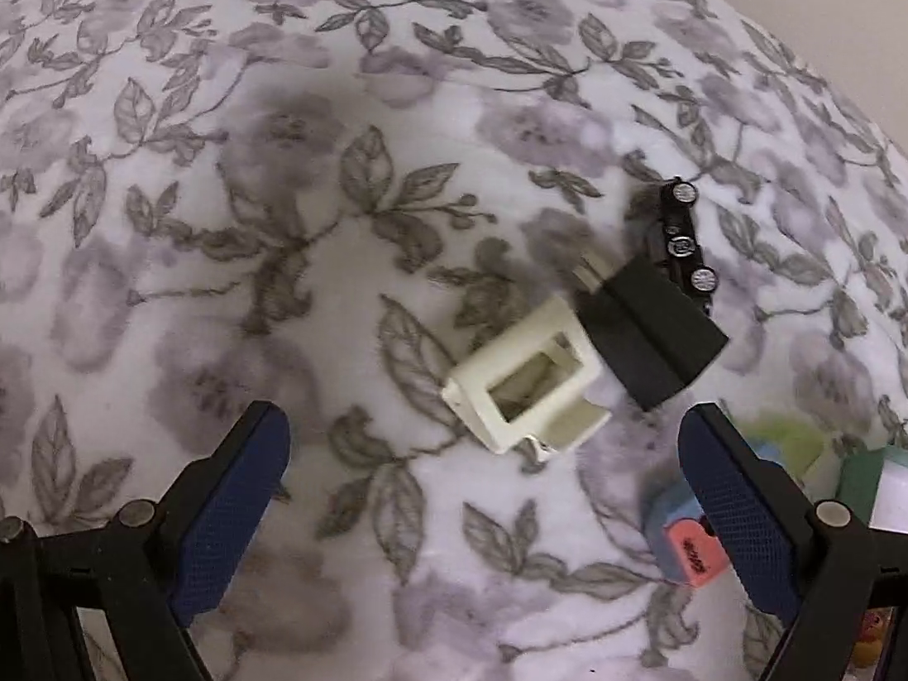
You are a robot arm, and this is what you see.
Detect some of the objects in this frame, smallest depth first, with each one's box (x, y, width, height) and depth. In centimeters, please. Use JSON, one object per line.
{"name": "cream plastic part", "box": [442, 297, 167, 160], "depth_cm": 19.0}
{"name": "yellow-green object", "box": [738, 412, 88, 69], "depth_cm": 19.1}

